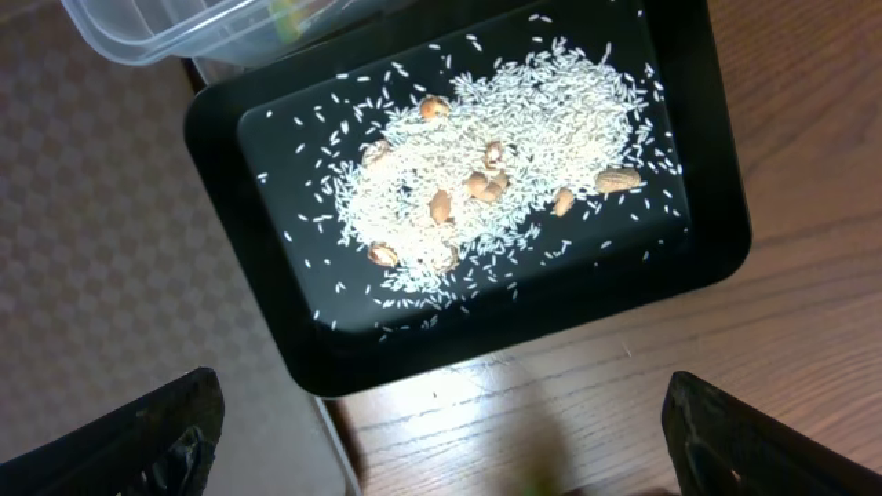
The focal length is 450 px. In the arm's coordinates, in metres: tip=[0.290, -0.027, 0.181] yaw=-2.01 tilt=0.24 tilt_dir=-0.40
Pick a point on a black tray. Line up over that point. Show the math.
Black tray: at (593, 283)
Where the gripper would land: (441, 245)
Offset right in the image ≈ 0.097 m
Offset up in the image ≈ -0.024 m
Image right, in the arm's axes = (cos(yaw), sin(yaw)) = (cos(-2.01), sin(-2.01)) = (-0.425, -0.905)
Image up, in the arm's axes = (-sin(yaw), cos(yaw)) = (0.905, -0.425)
Move = offset right × image right + offset up × image up = 0.097 × (-0.425, -0.905) + (-0.024) × (0.905, -0.425) = (-0.063, -0.078) m
Target = tip + move = (0.290, -0.027) + (-0.063, -0.078) = (0.227, -0.105) m
Distance to move = √((-0.063)² + (-0.078)²) = 0.100 m
Lined up before moving (within 0.02 m)? 0.100 ≥ 0.02, so no
